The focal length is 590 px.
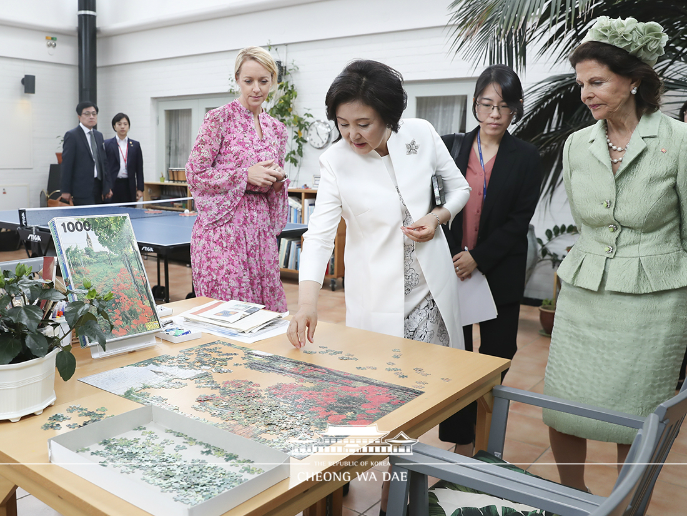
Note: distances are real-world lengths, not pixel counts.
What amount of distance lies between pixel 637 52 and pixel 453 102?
15.4 ft

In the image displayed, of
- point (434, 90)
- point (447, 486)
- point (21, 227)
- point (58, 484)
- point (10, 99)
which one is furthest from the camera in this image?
point (10, 99)

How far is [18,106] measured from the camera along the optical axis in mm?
8991

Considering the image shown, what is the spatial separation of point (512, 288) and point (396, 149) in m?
0.87

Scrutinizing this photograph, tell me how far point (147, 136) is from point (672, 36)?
736 cm

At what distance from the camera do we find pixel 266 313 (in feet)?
6.83

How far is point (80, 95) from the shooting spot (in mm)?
9400

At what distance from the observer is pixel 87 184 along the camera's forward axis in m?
6.69

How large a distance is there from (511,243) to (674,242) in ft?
2.30

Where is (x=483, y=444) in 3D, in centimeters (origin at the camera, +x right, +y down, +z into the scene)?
(42, 55, 174)

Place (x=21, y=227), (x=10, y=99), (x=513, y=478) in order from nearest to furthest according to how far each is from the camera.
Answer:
(x=513, y=478), (x=21, y=227), (x=10, y=99)

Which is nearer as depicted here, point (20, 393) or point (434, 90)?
point (20, 393)

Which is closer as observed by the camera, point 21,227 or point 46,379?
point 46,379

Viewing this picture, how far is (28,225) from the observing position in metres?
4.51

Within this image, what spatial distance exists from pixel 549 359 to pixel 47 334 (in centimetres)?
160

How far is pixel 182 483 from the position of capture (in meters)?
1.01

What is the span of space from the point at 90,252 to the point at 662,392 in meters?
1.80

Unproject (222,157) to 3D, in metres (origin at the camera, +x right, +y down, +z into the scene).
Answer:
(-0.60, -0.49, 2.92)

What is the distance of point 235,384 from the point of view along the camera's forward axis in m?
1.48

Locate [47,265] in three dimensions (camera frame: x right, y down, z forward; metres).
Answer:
(-0.81, 0.02, 1.64)

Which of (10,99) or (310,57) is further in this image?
(10,99)

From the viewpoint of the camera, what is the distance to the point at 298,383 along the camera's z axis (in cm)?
150

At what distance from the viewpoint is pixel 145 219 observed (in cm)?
535
